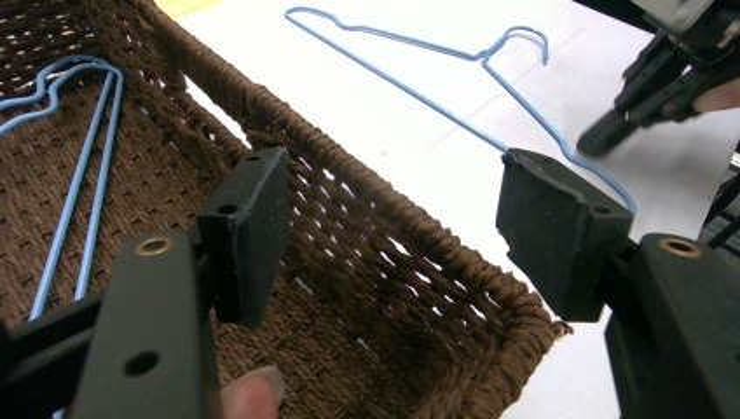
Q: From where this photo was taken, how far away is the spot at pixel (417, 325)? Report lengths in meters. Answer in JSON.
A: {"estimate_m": 0.155}
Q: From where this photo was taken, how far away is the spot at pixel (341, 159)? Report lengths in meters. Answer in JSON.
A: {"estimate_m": 0.144}
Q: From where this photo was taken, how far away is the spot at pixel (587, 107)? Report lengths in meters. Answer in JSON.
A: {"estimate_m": 0.377}
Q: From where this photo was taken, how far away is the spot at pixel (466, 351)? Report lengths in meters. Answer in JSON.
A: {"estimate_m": 0.136}
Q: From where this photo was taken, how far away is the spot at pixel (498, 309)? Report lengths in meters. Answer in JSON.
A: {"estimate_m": 0.117}
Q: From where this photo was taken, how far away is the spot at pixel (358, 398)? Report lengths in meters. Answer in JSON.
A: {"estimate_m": 0.196}
